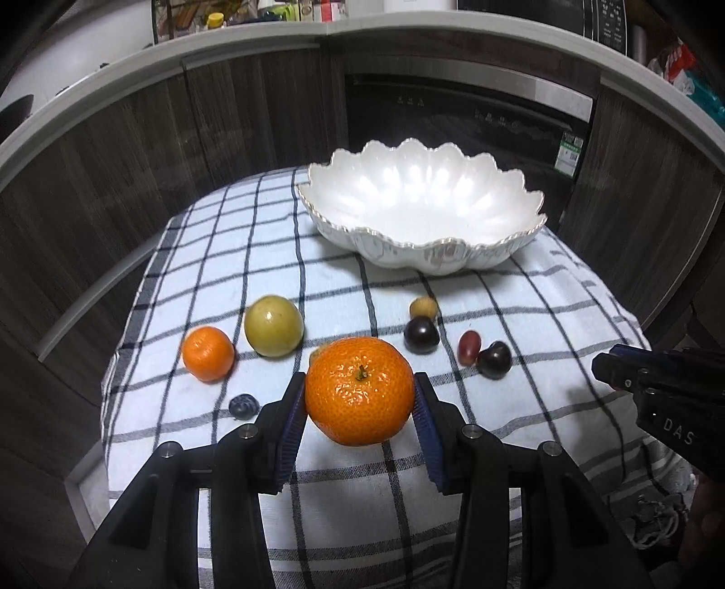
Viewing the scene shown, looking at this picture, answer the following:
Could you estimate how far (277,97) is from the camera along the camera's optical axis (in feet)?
1.647

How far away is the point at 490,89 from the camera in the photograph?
37.3 centimetres

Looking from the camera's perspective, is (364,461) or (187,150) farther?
(187,150)

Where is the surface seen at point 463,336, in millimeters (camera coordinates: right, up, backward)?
(84, -23, -210)

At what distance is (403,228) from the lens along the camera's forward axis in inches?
12.70

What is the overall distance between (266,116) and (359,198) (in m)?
0.400

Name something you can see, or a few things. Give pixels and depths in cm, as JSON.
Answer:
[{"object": "blueberry", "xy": [243, 405], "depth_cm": 17.6}, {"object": "red grape", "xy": [469, 346], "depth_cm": 20.2}, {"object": "small mandarin", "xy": [207, 352], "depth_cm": 18.8}, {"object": "white scalloped bowl", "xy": [480, 260], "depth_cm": 22.6}, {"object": "checked cloth", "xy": [344, 281], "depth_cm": 27.6}, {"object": "large orange mandarin", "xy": [360, 390], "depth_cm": 9.4}]

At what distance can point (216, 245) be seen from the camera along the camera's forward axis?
0.326 meters

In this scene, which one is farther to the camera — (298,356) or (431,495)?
(298,356)

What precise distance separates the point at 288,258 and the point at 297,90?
54.0 cm

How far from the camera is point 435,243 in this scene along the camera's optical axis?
198mm

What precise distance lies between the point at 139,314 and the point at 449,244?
32.9 cm

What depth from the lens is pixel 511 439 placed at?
16.0 centimetres

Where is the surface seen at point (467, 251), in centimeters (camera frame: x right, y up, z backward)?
(8.6, 4.5, -20.4)

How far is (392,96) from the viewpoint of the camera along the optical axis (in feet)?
1.707

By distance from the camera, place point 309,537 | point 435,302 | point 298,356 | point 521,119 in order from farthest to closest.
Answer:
point 521,119, point 435,302, point 298,356, point 309,537

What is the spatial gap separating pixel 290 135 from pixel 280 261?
19.60 inches

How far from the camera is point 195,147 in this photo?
1.414 ft
